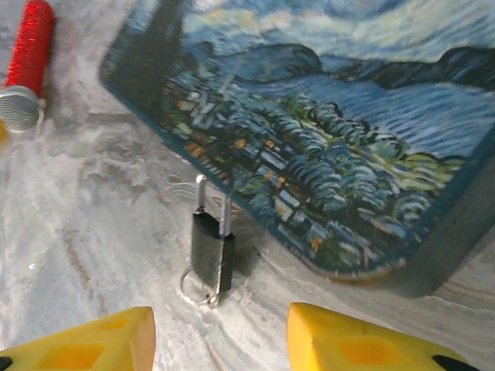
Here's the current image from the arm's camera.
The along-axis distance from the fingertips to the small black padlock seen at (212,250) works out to 61 millimetres.
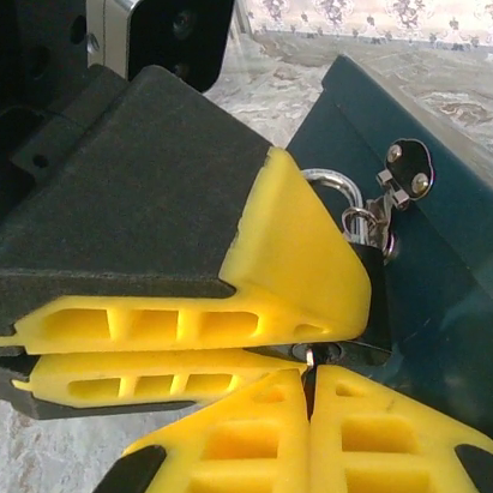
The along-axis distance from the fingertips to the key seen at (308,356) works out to 8 millimetres.
